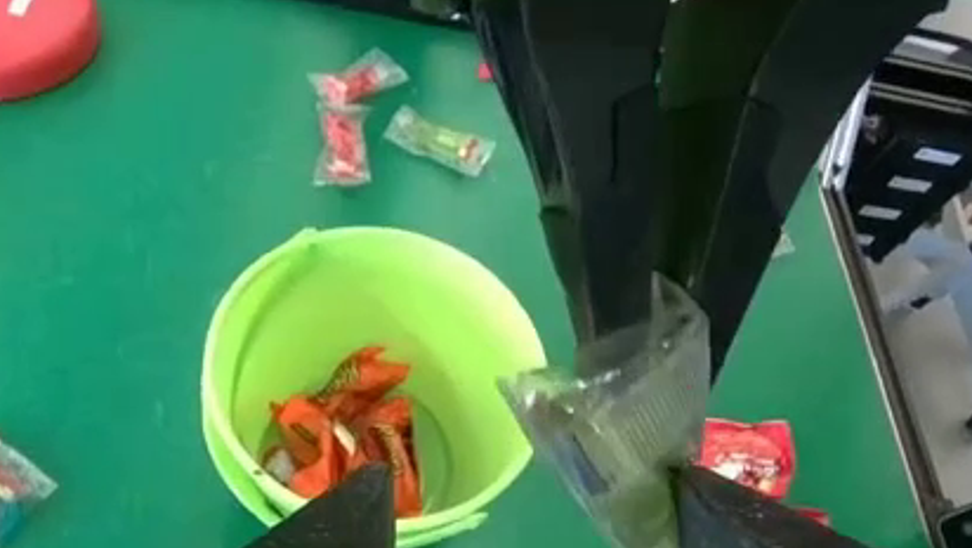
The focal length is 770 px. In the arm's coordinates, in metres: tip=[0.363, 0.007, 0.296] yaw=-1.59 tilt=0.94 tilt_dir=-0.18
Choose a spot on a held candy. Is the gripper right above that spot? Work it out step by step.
Held candy: pixel (614, 414)
Where the gripper would land: (537, 497)
Gap right in the image ≈ 0.006 m
Gap up in the image ≈ 0.005 m
Image right, in the arm's axes = (cos(yaw), sin(yaw)) = (cos(-1.59), sin(-1.59)) = (-0.019, -1.000)
Image up, in the arm's axes = (-sin(yaw), cos(yaw)) = (1.000, -0.019)
Move = gap right × image right + gap up × image up = 0.006 × (-0.019, -1.000) + 0.005 × (1.000, -0.019) = (0.005, -0.006) m
New position = tip + move = (0.363, 0.007) + (0.005, -0.006) = (0.368, 0.001) m
Length of the move = √(0.005² + (-0.006)²) = 0.008 m
Lined up (within 0.02 m)? 0.008 < 0.02, so yes
